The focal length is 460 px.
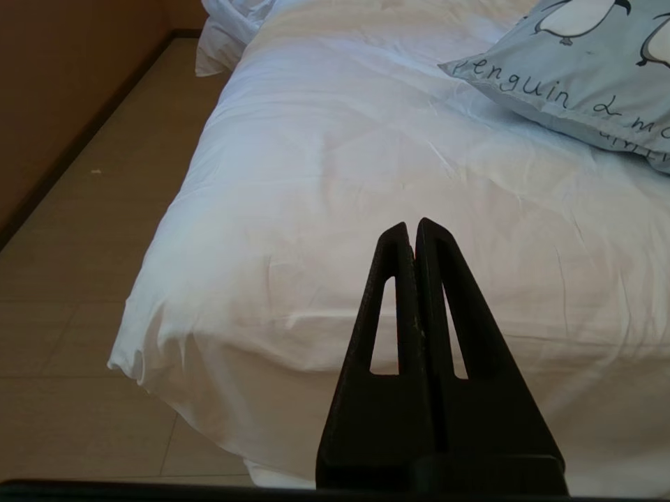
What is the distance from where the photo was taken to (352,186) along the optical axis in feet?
1.474

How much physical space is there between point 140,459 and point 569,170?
2.916ft

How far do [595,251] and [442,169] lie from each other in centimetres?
17.1

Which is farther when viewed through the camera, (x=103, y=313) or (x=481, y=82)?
(x=103, y=313)

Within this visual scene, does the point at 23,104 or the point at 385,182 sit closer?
the point at 385,182

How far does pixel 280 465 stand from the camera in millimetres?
477

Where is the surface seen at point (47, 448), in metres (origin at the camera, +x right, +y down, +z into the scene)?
(-0.553, 0.382, 0.907)

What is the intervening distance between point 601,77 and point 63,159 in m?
1.552

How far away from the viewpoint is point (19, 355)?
105.3cm

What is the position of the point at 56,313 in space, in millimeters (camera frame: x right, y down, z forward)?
(-657, 149, 1122)

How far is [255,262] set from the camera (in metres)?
0.390

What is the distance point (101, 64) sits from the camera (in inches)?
67.98

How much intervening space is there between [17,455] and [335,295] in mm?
879

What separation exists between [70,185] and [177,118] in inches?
18.06

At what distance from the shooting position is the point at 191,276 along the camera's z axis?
0.388m

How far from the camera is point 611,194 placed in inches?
17.35

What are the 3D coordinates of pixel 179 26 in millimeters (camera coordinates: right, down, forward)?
(-762, -1111, 2306)

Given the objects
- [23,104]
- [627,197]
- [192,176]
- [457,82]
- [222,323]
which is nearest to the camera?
[222,323]

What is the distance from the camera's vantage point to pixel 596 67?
0.459 metres

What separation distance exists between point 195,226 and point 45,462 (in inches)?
29.71

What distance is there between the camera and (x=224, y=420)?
1.470ft

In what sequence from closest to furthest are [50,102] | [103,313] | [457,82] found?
[457,82] → [103,313] → [50,102]

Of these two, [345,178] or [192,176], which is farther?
[192,176]
